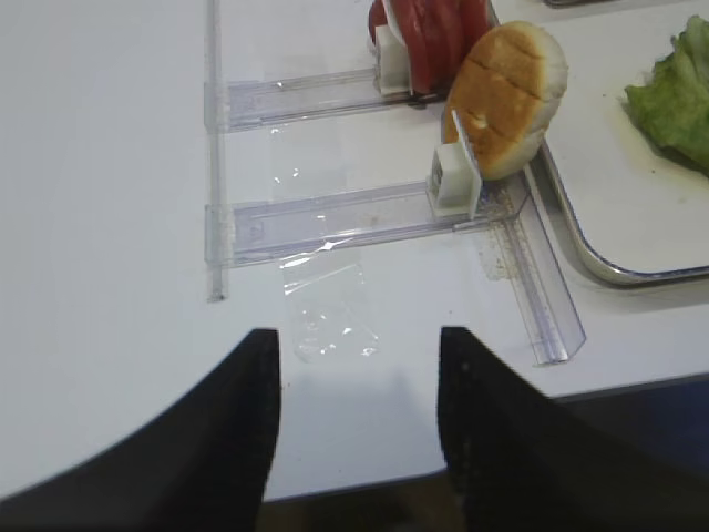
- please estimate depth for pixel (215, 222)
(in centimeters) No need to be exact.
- 37 cm
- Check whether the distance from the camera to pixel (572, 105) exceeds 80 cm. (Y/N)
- N
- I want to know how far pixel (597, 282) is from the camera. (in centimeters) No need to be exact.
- 33 cm
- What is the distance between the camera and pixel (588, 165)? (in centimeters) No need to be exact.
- 37 cm
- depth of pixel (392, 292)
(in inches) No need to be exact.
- 13 in
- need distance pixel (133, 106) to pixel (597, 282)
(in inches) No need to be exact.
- 14 in
